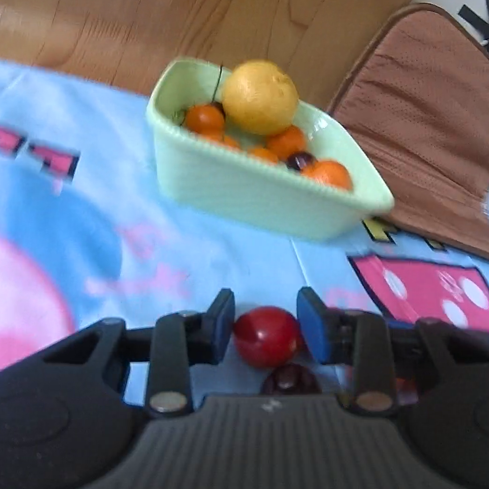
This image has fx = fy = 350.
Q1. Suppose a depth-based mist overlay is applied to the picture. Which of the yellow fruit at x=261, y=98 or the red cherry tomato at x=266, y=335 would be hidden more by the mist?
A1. The yellow fruit.

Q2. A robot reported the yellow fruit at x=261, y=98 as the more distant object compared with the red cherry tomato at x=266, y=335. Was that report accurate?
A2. Yes.

